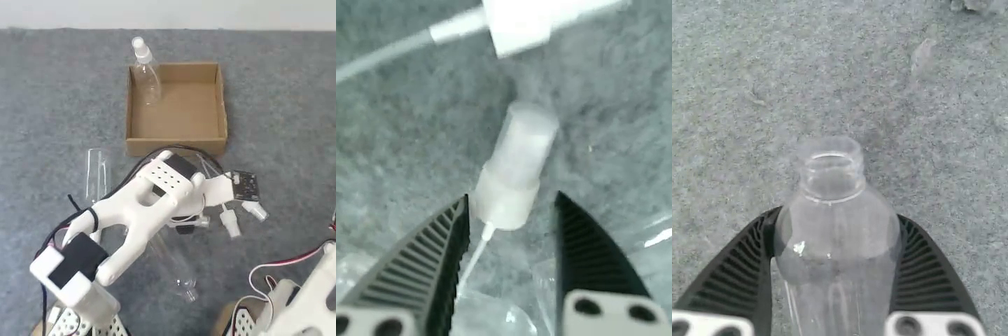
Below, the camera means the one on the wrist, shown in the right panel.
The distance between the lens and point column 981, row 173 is 11 inches.
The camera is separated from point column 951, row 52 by 13 inches.
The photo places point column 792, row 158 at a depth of 11 inches.
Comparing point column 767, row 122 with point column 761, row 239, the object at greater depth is point column 767, row 122.
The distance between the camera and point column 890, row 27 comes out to 14 inches.
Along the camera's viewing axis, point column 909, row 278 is 4 inches out.
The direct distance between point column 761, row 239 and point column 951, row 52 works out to 12 inches.
